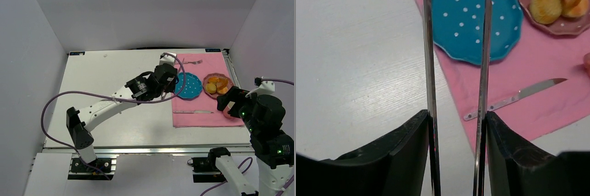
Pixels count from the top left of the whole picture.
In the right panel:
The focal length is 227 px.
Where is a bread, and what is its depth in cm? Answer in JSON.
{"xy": [545, 7], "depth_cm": 43.6}
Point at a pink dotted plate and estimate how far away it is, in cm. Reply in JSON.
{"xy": [561, 30], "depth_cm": 48.0}
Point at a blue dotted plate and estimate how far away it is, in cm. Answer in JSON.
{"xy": [470, 15], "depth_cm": 45.1}
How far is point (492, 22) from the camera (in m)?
0.46
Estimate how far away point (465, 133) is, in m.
0.42
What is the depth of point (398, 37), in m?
0.43
